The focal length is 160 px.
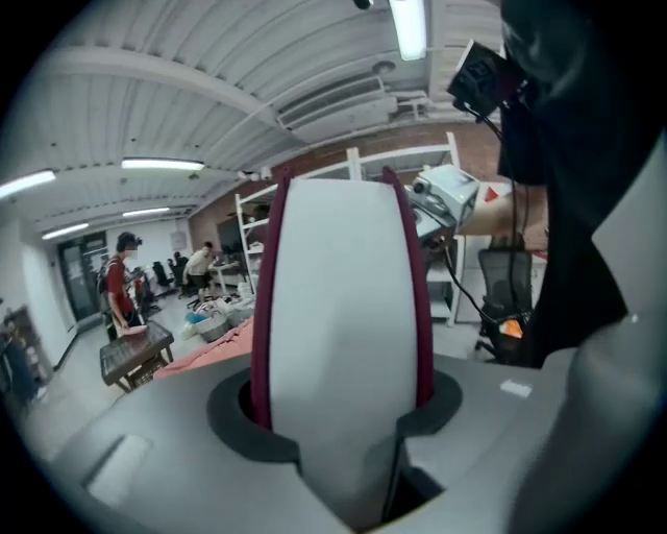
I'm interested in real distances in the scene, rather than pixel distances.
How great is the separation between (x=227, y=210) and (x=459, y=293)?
4943 mm

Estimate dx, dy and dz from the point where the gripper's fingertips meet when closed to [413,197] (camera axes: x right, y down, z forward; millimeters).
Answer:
(113, -157, 100)

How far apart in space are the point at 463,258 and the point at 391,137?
1.871m

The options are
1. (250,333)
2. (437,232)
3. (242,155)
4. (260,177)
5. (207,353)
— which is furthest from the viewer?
(242,155)

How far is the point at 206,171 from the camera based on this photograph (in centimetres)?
252.9

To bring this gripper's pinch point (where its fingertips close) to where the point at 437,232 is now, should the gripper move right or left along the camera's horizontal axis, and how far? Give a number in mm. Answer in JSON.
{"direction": "right", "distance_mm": 129}

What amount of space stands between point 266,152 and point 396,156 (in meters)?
2.670

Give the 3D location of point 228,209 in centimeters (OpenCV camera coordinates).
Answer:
(-261.7, -146.1, 342.7)

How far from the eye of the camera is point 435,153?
3.908ft

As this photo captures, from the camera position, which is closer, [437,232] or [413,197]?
[437,232]

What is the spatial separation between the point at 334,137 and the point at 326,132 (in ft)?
0.506

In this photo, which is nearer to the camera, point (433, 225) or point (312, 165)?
point (433, 225)

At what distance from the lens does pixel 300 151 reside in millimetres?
2237

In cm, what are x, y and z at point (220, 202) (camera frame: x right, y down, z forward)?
(-299.1, -171.3, 351.7)

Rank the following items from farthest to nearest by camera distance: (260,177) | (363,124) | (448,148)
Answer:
(260,177) > (363,124) > (448,148)

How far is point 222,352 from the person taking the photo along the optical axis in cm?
43.7

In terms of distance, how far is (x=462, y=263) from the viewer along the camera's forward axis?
1447 mm

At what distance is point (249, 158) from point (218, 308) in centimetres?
296.2

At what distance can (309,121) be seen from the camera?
1574 millimetres

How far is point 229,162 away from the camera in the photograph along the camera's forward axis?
2.595 meters

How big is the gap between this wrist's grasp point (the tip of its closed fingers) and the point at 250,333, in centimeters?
57.6

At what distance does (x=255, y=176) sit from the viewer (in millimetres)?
2146

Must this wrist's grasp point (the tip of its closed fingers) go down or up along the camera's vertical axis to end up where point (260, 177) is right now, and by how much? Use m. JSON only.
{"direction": "up", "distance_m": 1.473}

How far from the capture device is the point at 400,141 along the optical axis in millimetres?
1728

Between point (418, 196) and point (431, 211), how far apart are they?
30 mm

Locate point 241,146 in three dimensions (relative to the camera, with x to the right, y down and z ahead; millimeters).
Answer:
(-1636, -2164, 2181)

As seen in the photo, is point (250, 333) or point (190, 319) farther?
point (190, 319)
